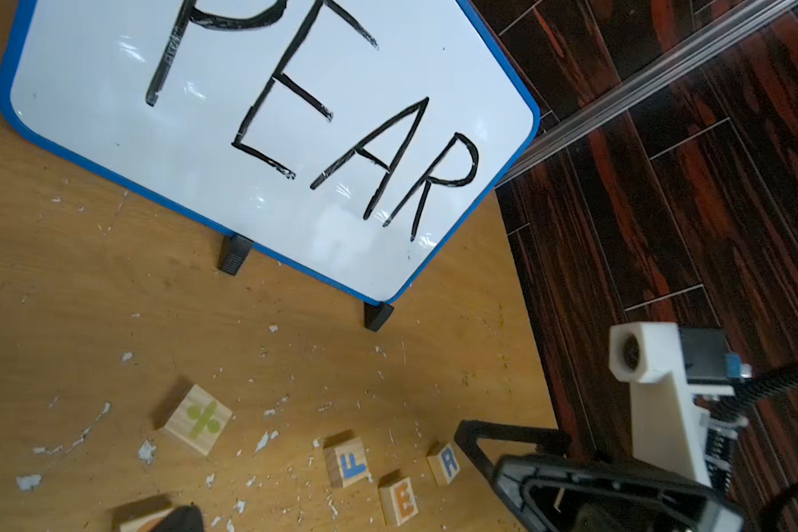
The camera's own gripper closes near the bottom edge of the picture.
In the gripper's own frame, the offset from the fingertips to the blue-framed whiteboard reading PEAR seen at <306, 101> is 4.4 cm to the left, 8.7 cm up and 22.4 cm forward.
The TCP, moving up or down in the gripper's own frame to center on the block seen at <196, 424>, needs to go 8.0 cm down.
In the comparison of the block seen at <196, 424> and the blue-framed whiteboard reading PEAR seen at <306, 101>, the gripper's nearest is the block.
